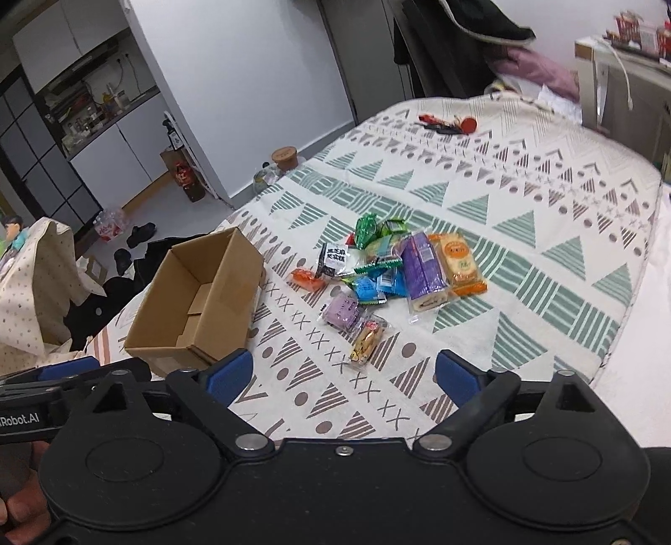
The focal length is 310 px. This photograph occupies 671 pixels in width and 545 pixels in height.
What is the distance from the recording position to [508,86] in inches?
25.99

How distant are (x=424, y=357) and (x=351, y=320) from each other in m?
0.094

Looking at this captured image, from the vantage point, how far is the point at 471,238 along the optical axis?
1.301 feet

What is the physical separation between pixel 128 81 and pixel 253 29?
5.806 feet

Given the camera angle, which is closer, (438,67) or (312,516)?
(312,516)

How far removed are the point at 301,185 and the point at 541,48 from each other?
36.13 inches

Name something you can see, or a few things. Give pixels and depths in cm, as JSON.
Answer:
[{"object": "purple roll pack", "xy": [421, 268], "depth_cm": 36.5}, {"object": "orange pack", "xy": [459, 261], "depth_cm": 35.4}, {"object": "round purple snack", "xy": [343, 312], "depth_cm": 36.4}, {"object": "small gold candy", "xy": [367, 341], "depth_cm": 33.0}]

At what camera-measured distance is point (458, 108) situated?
64.6cm

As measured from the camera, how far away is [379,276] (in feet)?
1.238

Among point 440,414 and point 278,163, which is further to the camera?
point 278,163

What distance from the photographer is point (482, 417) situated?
0.064 m

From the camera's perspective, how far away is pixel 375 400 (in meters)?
0.300

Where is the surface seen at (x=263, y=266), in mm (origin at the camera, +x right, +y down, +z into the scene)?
(-132, -16, 504)

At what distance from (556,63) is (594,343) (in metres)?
0.915

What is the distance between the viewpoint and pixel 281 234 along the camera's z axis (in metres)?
0.539

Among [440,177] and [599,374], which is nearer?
[599,374]

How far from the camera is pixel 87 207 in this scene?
2.185m

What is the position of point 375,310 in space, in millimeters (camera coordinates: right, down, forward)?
(38, 42, 372)
